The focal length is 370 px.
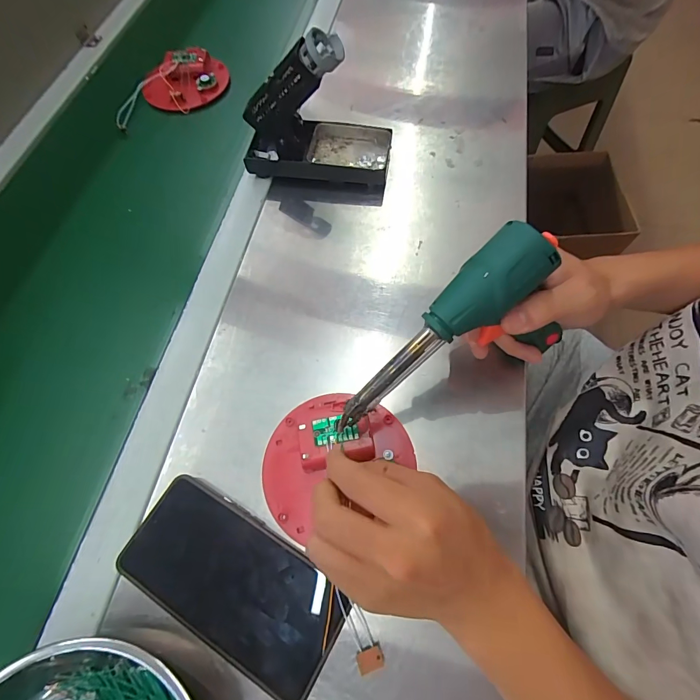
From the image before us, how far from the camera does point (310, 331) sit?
367mm

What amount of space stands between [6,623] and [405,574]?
1.652 ft

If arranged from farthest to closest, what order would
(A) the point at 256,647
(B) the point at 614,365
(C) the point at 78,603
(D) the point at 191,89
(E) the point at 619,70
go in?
(E) the point at 619,70
(D) the point at 191,89
(B) the point at 614,365
(C) the point at 78,603
(A) the point at 256,647

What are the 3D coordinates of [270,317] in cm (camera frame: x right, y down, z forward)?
(-8.0, -3.3, 37.9)

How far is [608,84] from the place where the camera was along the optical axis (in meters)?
1.016

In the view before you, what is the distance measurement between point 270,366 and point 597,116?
4.368 feet

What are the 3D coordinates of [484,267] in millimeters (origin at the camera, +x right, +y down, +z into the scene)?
(85, -52, 236)

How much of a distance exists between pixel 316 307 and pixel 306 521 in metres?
0.195

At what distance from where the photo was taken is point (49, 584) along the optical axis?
46.2 centimetres

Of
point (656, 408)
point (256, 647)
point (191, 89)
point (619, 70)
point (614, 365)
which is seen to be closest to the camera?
point (256, 647)

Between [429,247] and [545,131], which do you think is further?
[545,131]

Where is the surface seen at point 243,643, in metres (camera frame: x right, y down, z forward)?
(-0.072, 0.200, 0.254)

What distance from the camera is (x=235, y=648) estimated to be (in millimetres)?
253

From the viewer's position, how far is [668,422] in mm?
300

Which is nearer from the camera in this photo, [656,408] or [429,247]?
[656,408]

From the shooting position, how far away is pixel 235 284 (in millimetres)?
391

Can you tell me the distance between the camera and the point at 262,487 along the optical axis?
300mm

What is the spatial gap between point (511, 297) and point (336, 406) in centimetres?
15.7

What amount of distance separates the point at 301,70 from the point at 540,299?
0.312 metres

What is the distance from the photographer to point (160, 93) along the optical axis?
54.1cm

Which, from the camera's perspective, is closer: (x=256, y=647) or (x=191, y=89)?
(x=256, y=647)

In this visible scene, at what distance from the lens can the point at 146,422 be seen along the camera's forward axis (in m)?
0.336

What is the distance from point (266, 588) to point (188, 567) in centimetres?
6.2
